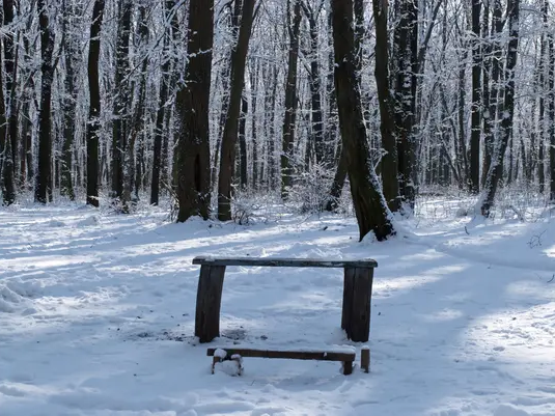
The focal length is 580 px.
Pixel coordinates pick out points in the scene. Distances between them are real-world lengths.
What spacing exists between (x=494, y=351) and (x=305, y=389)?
1.87 meters

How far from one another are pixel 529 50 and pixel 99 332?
1503 inches

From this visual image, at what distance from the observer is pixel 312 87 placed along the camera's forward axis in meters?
20.6

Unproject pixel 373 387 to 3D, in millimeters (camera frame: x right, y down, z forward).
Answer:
(677, 1260, 4069)

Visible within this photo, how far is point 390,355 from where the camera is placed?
15.9ft

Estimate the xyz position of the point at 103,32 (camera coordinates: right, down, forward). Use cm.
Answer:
(-607, -610, 2038)

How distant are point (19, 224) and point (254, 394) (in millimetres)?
11769

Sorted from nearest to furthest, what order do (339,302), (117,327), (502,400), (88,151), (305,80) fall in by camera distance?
1. (502,400)
2. (117,327)
3. (339,302)
4. (88,151)
5. (305,80)

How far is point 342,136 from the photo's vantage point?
393 inches

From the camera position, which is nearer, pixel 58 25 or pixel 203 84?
pixel 203 84

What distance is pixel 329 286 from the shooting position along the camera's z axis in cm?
757

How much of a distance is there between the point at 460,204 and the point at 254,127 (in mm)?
22913

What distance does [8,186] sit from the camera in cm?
2029

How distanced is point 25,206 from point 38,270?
13760 mm

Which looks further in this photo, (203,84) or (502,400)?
(203,84)

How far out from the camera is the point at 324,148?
18021 millimetres

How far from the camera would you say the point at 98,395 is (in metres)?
3.78

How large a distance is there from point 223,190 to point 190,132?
1576 millimetres

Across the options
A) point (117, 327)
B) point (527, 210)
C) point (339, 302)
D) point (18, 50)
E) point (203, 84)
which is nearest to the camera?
point (117, 327)

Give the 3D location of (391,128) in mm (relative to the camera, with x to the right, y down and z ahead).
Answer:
(2531, -1772, 12849)

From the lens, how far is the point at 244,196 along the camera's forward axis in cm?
2068

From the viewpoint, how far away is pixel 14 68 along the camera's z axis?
23.6 metres

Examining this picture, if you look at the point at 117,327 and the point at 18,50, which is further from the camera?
the point at 18,50
